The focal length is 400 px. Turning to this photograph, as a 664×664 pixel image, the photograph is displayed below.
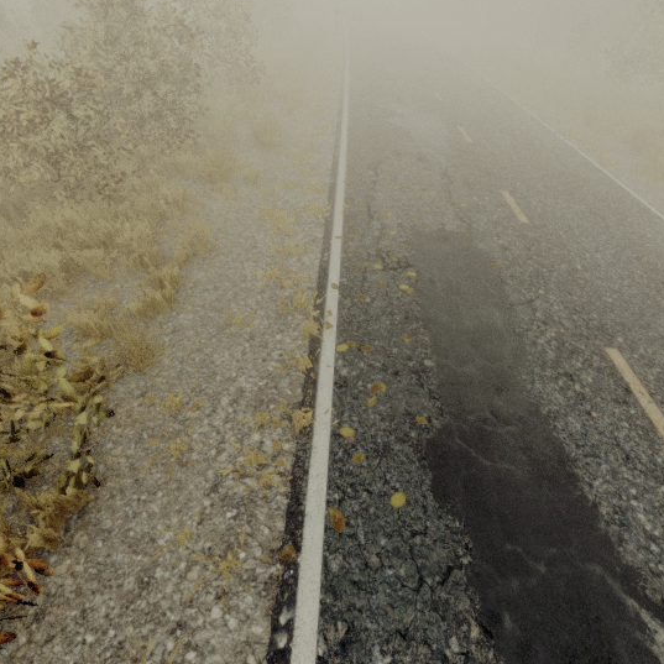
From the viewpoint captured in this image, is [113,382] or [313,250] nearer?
[113,382]

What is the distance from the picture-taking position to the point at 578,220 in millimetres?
8005

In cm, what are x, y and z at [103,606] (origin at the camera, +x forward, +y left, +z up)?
(293, 168, -201)

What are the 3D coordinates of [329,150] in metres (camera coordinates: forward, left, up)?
(10.52, 0.07, 4.87)

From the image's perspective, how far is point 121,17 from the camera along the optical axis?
821cm

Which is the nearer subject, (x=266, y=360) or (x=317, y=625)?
(x=317, y=625)

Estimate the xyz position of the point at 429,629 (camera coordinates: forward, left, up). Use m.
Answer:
(2.81, -0.69, -2.10)

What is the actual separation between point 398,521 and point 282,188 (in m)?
7.16

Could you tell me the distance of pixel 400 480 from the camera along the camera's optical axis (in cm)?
363

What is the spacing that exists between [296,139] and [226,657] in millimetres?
11362

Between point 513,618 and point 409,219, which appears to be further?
point 409,219

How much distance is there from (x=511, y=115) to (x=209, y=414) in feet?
51.2

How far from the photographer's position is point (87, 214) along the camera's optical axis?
20.5ft

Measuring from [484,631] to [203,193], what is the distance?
813cm

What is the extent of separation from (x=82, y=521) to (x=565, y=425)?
4656 mm

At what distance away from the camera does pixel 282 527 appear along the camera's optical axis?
3.39 meters

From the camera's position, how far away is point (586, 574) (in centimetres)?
312

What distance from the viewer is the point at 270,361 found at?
15.8 feet

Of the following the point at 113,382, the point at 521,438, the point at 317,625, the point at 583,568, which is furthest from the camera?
the point at 113,382

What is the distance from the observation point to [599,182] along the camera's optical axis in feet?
32.9

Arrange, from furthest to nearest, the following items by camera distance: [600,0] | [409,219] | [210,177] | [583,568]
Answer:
[600,0] > [210,177] > [409,219] > [583,568]

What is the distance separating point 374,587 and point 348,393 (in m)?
1.85
